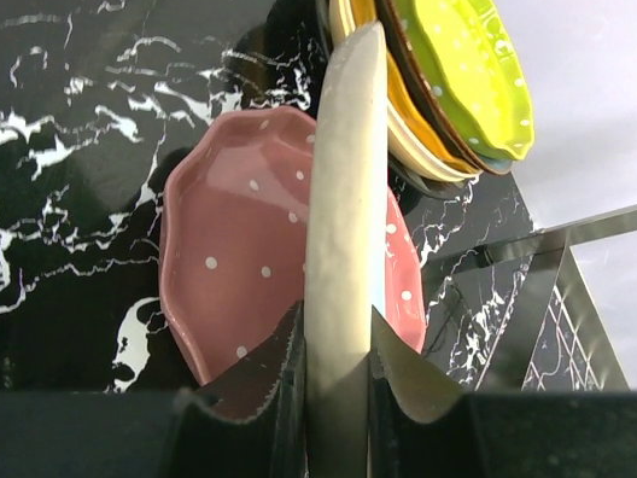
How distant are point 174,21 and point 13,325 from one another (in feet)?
0.60

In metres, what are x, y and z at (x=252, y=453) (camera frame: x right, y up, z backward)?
(-0.007, -0.021, -0.047)

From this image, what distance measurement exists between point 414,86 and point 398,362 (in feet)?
0.81

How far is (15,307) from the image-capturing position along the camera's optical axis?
17.9 cm

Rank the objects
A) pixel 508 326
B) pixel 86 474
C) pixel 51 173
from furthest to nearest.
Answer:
1. pixel 508 326
2. pixel 51 173
3. pixel 86 474

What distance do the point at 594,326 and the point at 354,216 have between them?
47.4 cm

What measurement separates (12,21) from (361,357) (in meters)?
0.21

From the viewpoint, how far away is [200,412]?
3.9cm

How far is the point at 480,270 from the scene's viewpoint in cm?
46.6

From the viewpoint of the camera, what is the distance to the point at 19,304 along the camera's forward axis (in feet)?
0.59

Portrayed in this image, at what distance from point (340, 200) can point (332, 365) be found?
3.7 centimetres

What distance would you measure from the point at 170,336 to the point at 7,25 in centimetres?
14.9

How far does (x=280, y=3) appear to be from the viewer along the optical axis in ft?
1.14

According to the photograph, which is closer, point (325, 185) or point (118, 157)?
point (325, 185)

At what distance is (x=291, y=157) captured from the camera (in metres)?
0.29

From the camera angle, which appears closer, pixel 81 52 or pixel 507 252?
pixel 81 52

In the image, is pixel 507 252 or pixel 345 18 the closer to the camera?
pixel 345 18

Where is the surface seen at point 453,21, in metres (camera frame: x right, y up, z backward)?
(0.110, 0.178, -0.384)

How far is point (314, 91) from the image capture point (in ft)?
1.14

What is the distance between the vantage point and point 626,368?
62.9 centimetres

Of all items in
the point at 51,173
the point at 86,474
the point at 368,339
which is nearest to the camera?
the point at 86,474

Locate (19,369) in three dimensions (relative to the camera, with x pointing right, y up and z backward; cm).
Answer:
(-10.9, -4.8, -17.4)

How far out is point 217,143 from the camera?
9.70 inches
